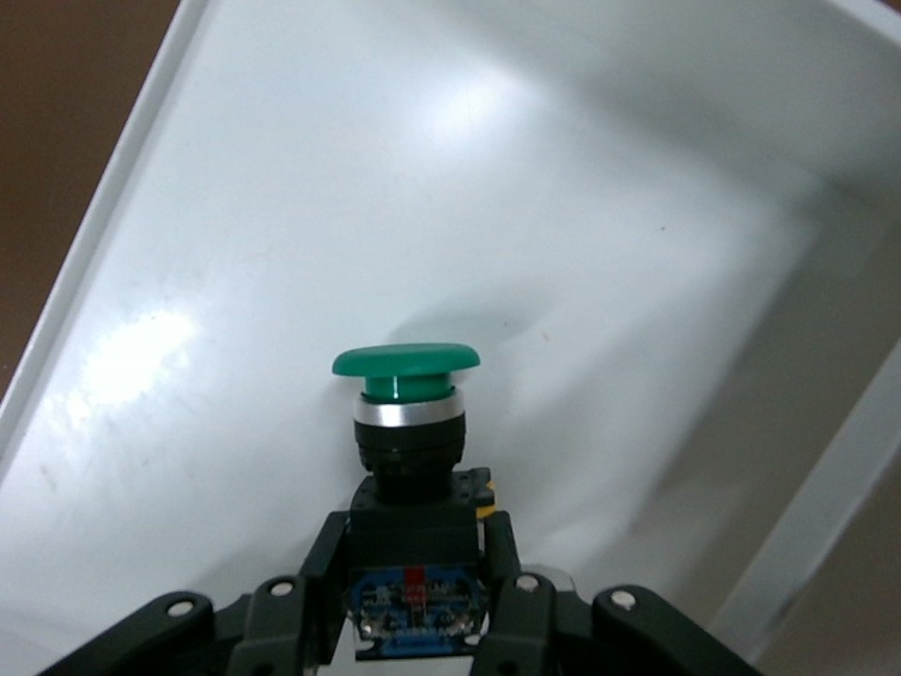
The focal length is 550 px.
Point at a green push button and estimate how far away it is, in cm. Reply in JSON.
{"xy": [404, 373], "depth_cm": 13.1}
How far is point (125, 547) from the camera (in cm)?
18.3
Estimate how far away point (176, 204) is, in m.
0.167
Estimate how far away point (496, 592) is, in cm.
12.0
